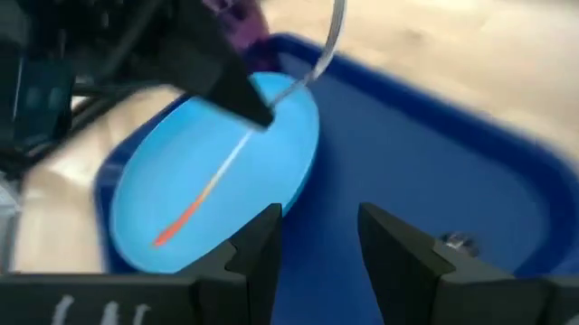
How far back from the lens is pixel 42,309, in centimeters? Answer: 3.6
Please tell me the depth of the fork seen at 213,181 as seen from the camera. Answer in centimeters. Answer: 33.2
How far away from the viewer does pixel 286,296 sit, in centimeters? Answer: 23.0
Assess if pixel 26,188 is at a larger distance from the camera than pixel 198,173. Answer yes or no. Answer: yes
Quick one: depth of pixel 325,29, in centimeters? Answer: 42.8
